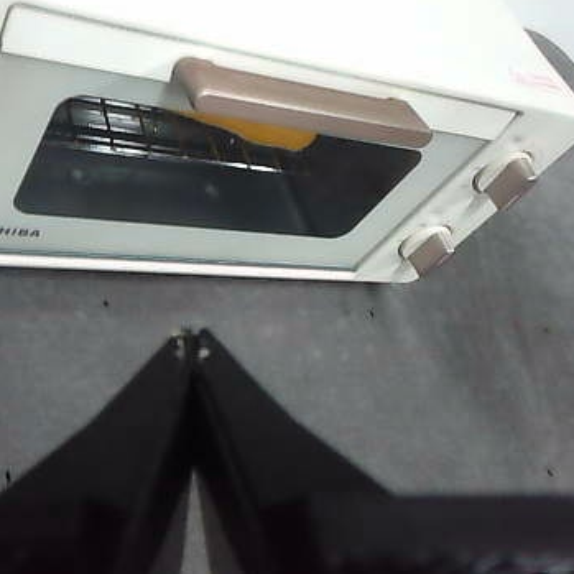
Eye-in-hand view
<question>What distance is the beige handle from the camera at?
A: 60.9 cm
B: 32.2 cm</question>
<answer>B</answer>
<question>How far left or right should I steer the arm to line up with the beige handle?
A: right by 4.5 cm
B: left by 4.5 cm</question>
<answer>A</answer>
